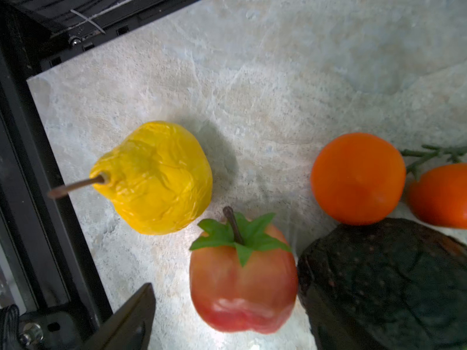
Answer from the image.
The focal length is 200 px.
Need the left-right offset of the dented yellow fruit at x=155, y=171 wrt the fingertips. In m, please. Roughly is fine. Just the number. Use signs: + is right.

-0.03

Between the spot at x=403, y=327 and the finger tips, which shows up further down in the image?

the spot at x=403, y=327

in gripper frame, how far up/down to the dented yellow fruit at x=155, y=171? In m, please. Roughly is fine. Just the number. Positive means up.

0.05

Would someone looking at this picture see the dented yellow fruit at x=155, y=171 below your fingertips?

no

